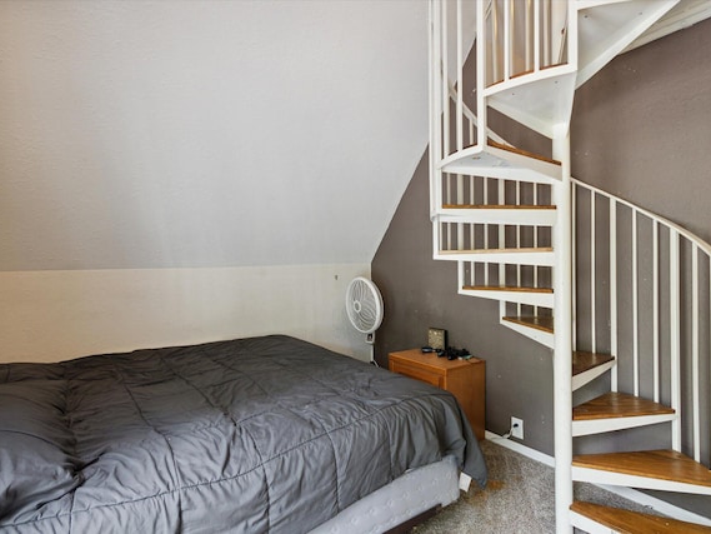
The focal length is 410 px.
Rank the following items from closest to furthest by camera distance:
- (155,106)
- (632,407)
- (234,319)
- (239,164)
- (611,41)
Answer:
1. (611,41)
2. (632,407)
3. (155,106)
4. (239,164)
5. (234,319)

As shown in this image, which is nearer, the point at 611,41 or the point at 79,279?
the point at 611,41

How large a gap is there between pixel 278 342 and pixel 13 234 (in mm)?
1812

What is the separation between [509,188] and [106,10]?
2419 mm

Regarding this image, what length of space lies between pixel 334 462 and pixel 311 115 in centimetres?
216

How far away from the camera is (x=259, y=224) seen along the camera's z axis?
3372mm

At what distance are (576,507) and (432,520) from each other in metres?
0.68

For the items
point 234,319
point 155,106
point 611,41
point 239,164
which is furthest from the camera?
point 234,319

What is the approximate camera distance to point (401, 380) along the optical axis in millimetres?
2195

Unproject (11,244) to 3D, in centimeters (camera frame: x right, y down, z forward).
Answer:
(-214, -14, 264)

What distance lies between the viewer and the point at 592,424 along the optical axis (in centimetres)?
180

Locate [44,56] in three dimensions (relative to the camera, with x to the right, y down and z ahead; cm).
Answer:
(-145, -98, 197)

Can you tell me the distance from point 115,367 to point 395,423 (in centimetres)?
190

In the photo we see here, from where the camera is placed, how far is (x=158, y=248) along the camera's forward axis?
3138 mm

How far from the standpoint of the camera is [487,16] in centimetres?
252

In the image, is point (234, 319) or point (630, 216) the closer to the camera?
point (630, 216)

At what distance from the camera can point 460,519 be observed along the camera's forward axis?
2.01 m

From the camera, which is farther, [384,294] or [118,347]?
[384,294]

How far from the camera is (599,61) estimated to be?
1662 millimetres

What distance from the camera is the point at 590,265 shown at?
7.63 feet

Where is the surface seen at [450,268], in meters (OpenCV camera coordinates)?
(0.76, 0.01, 3.22)

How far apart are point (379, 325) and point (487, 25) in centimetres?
251

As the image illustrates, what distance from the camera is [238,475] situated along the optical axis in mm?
1432
